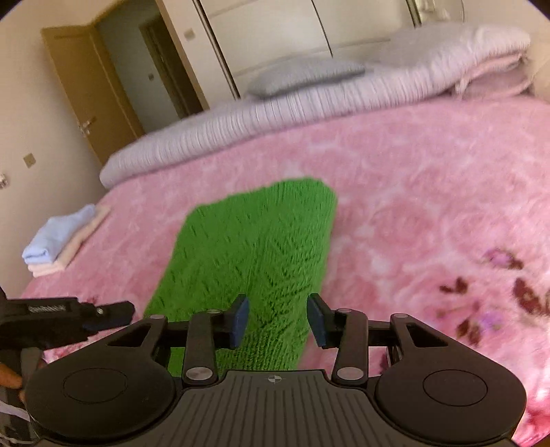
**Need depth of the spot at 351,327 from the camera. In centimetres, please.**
8.2

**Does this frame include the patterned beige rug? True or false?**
false

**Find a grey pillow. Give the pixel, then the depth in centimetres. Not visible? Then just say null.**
303,76, 74.5 cm

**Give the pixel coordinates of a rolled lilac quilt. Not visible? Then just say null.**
275,113

